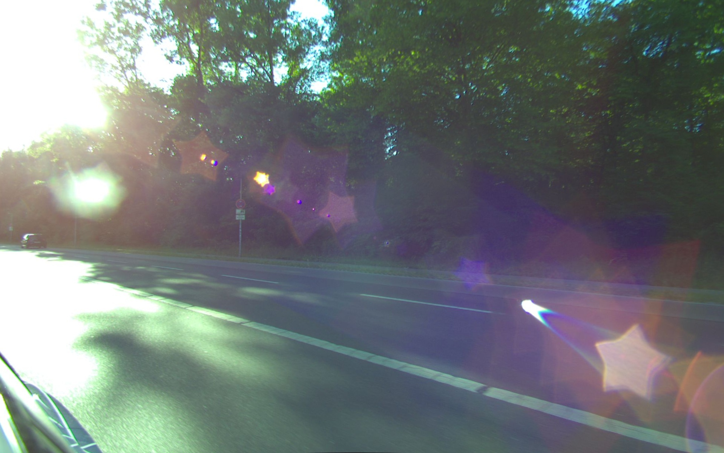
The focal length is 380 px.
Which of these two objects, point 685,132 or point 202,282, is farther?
point 685,132

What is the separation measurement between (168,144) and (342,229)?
33.9 metres

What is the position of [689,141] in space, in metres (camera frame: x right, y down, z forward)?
(12.66, -3.08, 14.32)

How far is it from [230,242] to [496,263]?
21831 mm

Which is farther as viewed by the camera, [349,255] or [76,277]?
[349,255]

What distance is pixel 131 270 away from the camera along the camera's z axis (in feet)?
50.5

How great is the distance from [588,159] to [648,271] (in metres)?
13.4

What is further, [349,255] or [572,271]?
[349,255]

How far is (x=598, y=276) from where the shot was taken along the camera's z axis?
38.4 feet

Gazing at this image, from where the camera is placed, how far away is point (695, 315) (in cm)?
593

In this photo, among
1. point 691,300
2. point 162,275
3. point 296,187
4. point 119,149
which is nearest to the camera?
point 691,300

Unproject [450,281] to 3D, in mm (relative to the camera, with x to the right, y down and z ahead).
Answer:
(2620, 1507, 10449)

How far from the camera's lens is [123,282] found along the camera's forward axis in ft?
37.5

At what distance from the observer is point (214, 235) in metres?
32.7

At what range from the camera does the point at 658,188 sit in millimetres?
15349

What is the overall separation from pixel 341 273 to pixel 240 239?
21129 millimetres

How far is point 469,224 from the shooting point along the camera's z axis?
1656cm

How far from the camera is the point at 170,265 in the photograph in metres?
17.0

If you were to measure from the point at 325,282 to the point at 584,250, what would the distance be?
15.3 meters

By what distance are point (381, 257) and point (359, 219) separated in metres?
2.16

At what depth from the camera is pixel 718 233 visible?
1195 centimetres

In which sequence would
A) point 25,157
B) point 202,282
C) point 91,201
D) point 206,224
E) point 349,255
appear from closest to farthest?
point 202,282, point 349,255, point 206,224, point 91,201, point 25,157

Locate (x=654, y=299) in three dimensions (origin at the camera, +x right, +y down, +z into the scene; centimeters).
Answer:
(585, 141, 740)
